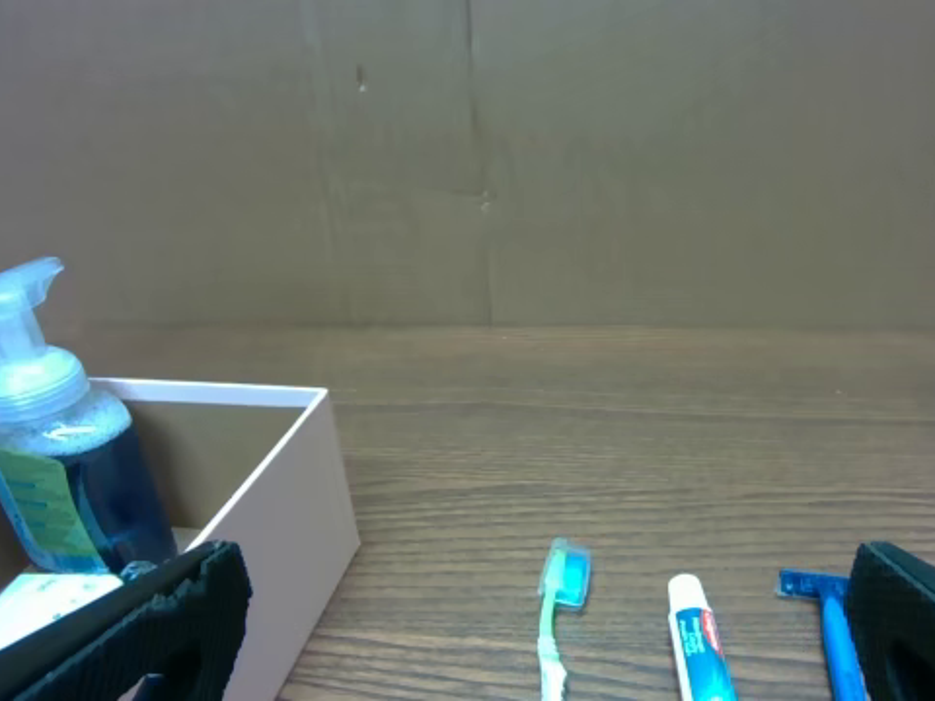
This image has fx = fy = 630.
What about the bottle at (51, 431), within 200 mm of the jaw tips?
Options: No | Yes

No

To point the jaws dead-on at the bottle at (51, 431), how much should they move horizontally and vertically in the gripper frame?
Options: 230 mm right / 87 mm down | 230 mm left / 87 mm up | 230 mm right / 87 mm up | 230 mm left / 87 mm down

230 mm left / 87 mm down

